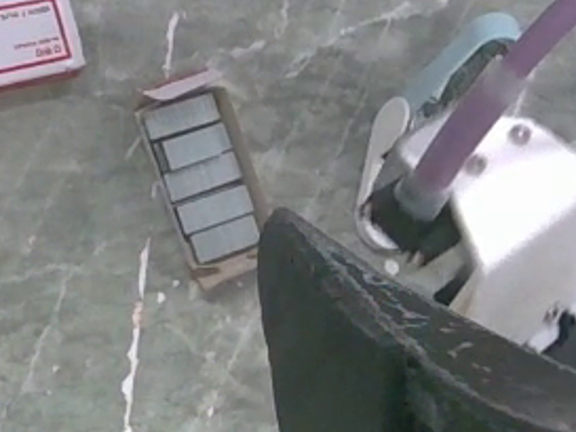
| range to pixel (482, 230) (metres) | 0.253 |
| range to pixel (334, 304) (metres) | 0.109 |
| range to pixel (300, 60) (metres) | 0.424 |
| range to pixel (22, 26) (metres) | 0.345 |
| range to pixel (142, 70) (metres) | 0.386 |
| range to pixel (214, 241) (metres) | 0.390 |
